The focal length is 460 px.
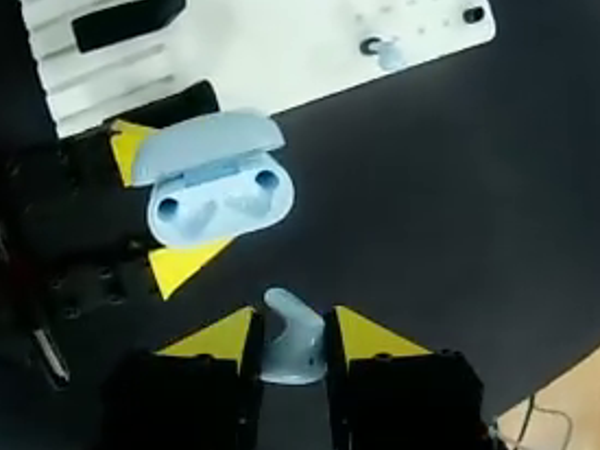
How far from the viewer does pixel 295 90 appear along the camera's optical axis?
0.883ft

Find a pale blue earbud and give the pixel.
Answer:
(289, 330)

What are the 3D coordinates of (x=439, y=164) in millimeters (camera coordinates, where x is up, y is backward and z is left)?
(40, -306, -96)

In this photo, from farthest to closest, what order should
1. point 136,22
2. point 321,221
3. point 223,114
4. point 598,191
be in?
point 598,191 → point 321,221 → point 136,22 → point 223,114

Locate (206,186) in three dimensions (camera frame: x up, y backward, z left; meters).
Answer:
(0.012, -0.146, 0.030)

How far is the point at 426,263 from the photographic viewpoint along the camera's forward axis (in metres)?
0.323

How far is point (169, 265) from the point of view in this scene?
162mm

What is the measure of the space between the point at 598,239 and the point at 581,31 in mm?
184

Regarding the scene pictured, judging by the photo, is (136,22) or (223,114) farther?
(136,22)

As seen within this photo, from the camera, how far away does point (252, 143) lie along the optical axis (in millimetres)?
133

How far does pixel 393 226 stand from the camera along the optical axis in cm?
31.0

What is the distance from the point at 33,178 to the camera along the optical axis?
0.472 feet

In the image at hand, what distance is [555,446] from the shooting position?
4.672 ft

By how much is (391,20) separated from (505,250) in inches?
7.62

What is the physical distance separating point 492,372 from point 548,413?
1336 millimetres

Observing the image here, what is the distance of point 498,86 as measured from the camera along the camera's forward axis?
300 mm

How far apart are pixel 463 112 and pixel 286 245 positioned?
0.151 meters

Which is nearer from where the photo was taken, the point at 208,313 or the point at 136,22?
the point at 136,22
